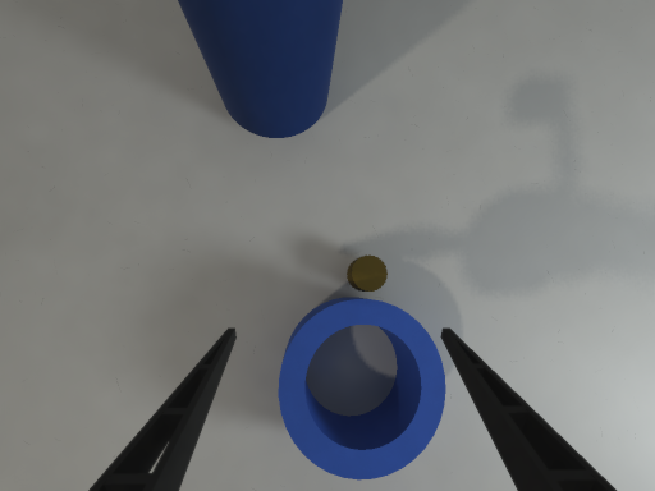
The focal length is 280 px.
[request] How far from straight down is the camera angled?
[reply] About 10 degrees
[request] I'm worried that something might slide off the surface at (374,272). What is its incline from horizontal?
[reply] About 0 degrees
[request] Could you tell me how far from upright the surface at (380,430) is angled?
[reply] About 0 degrees
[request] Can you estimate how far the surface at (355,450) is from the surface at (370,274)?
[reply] About 0.115 m
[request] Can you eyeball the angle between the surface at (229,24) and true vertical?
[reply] About 1 degree
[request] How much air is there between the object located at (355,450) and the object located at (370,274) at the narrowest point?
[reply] About 0.006 m
